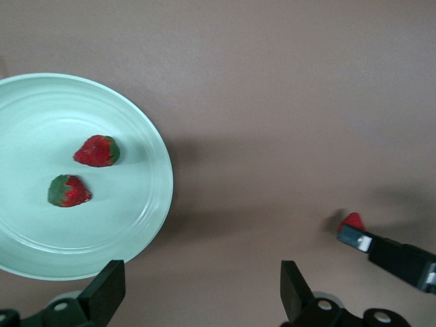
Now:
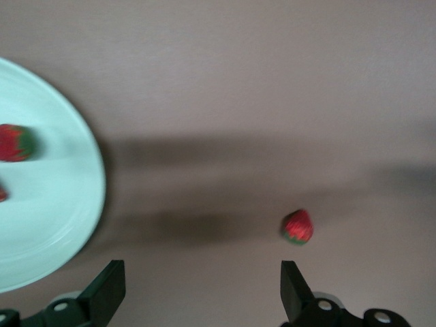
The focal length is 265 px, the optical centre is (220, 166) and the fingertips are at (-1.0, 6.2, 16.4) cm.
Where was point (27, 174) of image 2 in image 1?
[107, 177]
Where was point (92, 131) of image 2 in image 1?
[160, 138]
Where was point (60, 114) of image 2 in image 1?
[140, 124]
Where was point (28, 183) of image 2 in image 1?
[107, 185]
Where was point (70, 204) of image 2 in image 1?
[141, 203]
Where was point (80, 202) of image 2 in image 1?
[150, 200]
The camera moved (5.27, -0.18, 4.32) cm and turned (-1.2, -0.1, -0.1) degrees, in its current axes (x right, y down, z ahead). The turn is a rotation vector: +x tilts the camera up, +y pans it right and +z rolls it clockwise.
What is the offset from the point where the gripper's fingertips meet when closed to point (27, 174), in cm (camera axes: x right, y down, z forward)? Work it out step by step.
Same point in image 1: (107, 177)
Lens distortion: small
With the camera's turn undone = (107, 177) rotated by (1.2, 0.1, 0.1) degrees = (108, 171)
Disparity in x = 108 - 27 = 81 px
Pixels from centre = 108 - 220 = -112 px
Depth = (focal length × move right - pixels from centre × move ahead) / disparity = (265 × 5.27 - (-112) × 4.32) / 81 = (1396.55 - (-483.84)) / 81 = 1880.39 / 81 = 23.2 cm
Right of the camera ≈ -17.1 cm
Down from the camera ≈ 0.7 cm
From the fingertips = (right, down, depth) - fingertips = (-17.1, 0.7, 23.2) - (-1.0, 6.2, 16.4) = (-16.1, -5.5, 6.8) cm
Would closing now pinch that exact spot? no
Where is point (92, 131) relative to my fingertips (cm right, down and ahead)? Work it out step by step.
Same point in image 1: (160, 138)
Lens distortion: small
With the camera's turn undone = (160, 138) rotated by (1.2, 0.1, 0.1) degrees = (160, 132)
Disparity in x = 160 - 92 = 68 px
Pixels from centre = 160 - 220 = -60 px
Depth = (focal length × move right - pixels from centre × move ahead) / disparity = (265 × 5.27 - (-60) × 4.32) / 68 = (1396.55 - (-259.2)) / 68 = 1655.75 / 68 = 24.3 cm
Right of the camera = (x - centre x) × depth / focal length = (92 - 220) × 24.3 / 265 = -11.7 cm
Down from the camera = (y - centre y) × depth / focal length = (131 - 166) × 24.3 / 265 = -3.2 cm
From the fingertips = (right, down, depth) - fingertips = (-11.7, -3.2, 24.3) - (-1.0, 6.2, 16.4) = (-10.7, -9.4, 7.9) cm
Would closing now pinch that exact spot? no
